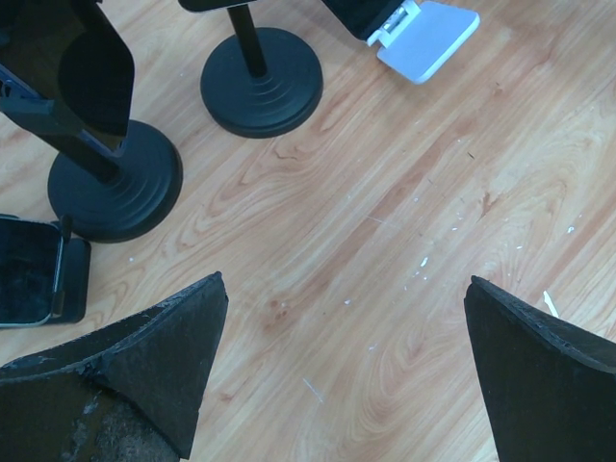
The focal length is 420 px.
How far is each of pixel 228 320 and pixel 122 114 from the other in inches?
6.60

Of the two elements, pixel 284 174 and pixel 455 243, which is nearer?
pixel 455 243

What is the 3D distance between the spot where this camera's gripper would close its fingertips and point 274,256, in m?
0.204

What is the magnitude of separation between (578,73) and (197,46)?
366 millimetres

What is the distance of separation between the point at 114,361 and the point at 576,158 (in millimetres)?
386

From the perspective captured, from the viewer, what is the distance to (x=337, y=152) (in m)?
0.369

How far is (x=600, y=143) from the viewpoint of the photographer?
1.124ft

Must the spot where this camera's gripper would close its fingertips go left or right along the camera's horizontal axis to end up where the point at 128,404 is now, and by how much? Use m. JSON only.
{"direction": "left", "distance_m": 0.049}

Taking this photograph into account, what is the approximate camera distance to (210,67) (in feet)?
1.279

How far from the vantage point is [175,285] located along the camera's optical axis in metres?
0.351

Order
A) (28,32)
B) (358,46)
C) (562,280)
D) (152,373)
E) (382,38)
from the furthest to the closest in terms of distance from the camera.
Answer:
(358,46) > (382,38) > (562,280) > (28,32) > (152,373)

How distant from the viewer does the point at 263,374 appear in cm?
32.2

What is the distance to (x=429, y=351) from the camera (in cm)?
31.1

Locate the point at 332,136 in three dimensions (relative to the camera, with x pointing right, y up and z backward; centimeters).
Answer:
(2.3, 8.5, -37.5)

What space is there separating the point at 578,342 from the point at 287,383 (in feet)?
0.858

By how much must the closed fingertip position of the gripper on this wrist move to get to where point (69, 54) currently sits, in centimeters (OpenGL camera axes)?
(-12.8, 10.4, -6.4)

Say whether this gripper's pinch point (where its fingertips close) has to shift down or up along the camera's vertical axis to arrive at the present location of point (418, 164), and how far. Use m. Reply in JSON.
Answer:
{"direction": "up", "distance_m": 0.077}

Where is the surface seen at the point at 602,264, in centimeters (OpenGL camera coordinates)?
(23.8, -2.7, -31.3)

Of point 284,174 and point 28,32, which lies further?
point 284,174

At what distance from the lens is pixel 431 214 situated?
1.123 ft

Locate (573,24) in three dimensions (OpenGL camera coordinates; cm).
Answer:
(25.9, 20.2, -38.1)

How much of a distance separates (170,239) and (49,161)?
0.467 ft

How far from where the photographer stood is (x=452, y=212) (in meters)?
0.341

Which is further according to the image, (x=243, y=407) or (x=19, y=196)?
(x=19, y=196)

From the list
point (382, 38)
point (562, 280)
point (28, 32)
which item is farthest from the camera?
point (382, 38)

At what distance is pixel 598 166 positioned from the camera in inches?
13.27
